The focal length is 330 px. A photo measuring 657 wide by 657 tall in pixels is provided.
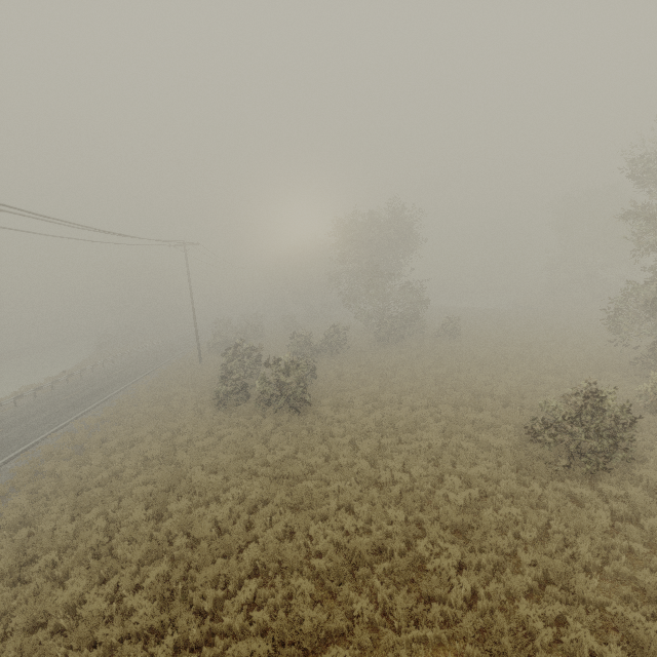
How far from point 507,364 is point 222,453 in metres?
18.2

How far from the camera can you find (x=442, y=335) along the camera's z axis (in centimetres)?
3394

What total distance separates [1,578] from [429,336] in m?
32.4

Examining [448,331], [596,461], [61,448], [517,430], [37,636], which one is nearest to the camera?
[37,636]

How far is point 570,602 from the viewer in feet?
22.3

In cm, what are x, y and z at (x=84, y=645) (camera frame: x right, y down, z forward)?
(-513, 666, 691)

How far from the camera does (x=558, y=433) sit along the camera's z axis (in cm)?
1083

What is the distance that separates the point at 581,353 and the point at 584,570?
18.5 metres

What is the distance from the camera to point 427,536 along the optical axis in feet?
29.7

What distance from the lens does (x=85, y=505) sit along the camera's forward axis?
1154 centimetres

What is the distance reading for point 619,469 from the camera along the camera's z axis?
1038 centimetres

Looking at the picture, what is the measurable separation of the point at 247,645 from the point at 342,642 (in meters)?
1.91

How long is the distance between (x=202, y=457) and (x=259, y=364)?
34.1ft

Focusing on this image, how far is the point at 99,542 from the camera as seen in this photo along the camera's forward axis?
9836 millimetres

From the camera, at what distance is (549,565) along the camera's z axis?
23.7 feet

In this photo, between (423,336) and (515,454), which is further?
(423,336)

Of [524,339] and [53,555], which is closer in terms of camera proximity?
[53,555]

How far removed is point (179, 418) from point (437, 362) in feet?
55.9

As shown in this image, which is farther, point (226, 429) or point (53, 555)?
point (226, 429)

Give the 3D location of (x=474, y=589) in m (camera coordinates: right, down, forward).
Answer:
(3.29, 5.87, 7.39)

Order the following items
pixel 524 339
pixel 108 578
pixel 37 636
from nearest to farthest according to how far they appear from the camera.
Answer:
pixel 37 636
pixel 108 578
pixel 524 339

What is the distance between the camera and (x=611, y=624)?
21.1 ft
